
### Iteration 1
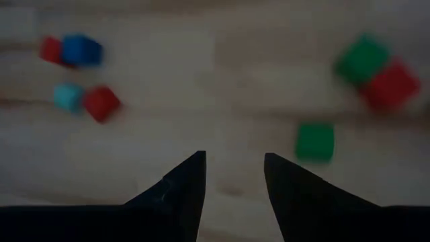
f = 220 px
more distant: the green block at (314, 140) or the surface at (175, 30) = the surface at (175, 30)

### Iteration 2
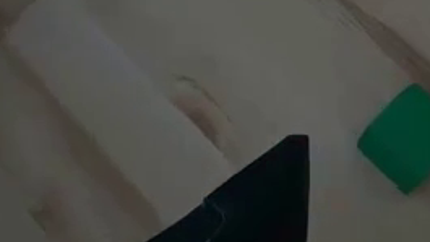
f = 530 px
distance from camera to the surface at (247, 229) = 69 mm
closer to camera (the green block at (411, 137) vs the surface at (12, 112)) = the green block at (411, 137)
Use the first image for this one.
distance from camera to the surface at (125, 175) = 273 mm
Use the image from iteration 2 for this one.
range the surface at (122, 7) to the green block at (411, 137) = 160 mm
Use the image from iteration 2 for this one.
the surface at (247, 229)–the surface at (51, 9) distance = 257 mm
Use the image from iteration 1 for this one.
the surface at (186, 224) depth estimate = 66 mm
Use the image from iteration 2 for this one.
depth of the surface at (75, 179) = 288 mm
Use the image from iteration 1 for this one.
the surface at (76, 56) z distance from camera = 258 mm
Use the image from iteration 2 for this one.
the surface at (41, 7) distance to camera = 302 mm
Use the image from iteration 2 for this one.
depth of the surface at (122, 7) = 281 mm
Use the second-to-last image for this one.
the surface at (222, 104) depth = 243 mm
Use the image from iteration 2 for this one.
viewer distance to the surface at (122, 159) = 278 mm
